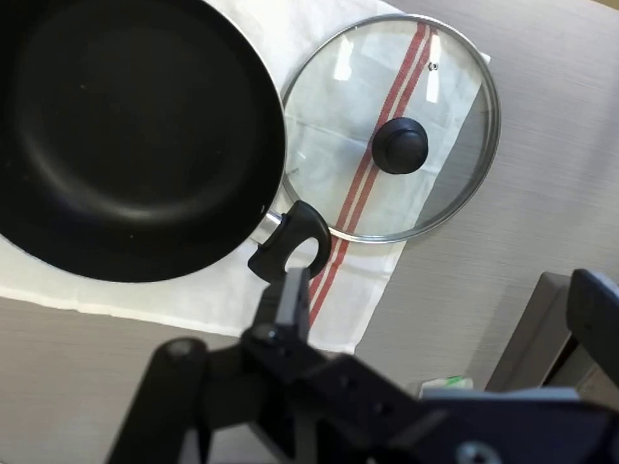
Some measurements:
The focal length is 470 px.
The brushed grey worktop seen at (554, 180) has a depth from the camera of 21.6 inches.
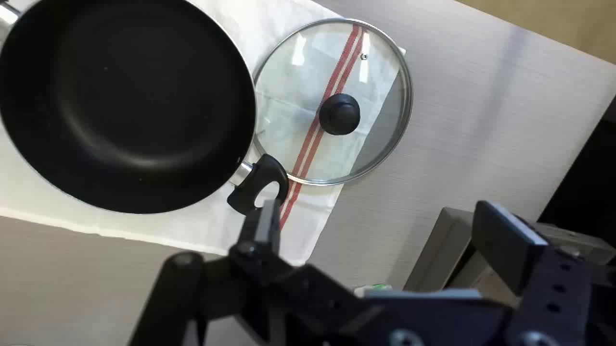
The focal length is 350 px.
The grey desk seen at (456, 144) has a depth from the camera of 23.2 inches.
